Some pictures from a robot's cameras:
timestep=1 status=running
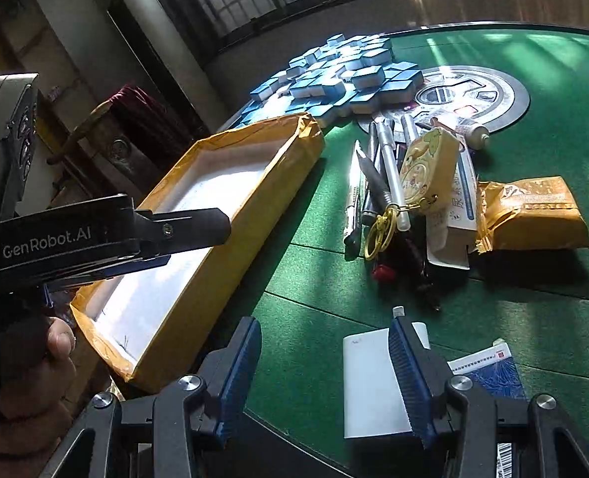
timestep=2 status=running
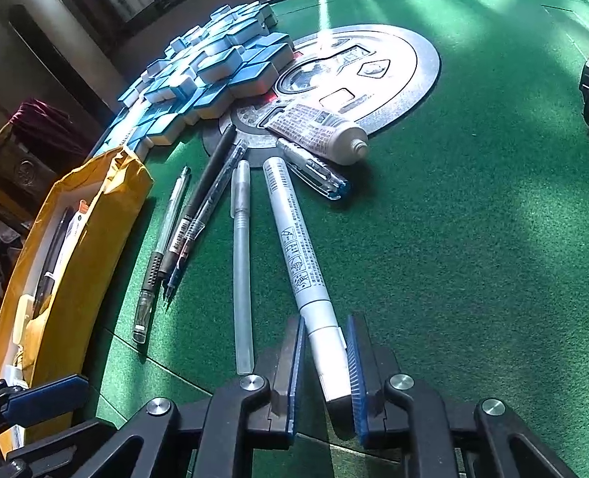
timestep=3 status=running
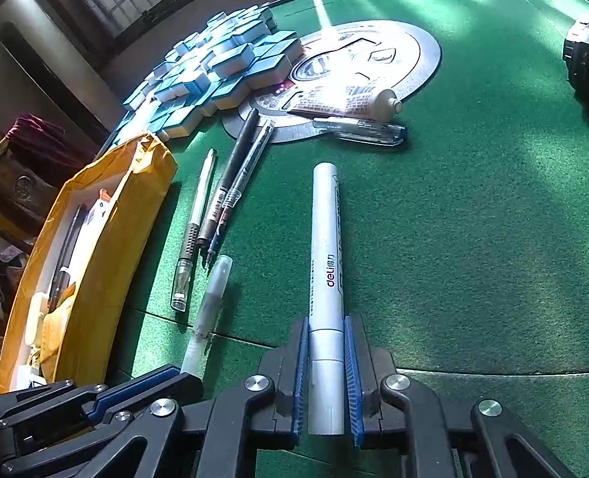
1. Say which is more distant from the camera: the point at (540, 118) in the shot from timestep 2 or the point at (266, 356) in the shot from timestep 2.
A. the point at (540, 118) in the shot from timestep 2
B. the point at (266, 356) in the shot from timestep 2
A
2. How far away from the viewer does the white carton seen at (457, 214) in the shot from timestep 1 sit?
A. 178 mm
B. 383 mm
A
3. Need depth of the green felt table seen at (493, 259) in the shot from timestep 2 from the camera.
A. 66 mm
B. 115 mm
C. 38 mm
B
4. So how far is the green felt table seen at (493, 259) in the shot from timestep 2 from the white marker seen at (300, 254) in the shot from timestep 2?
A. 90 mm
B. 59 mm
A
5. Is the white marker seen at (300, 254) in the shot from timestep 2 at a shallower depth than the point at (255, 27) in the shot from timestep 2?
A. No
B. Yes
B
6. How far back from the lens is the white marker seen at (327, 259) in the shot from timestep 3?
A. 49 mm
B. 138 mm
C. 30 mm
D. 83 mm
B
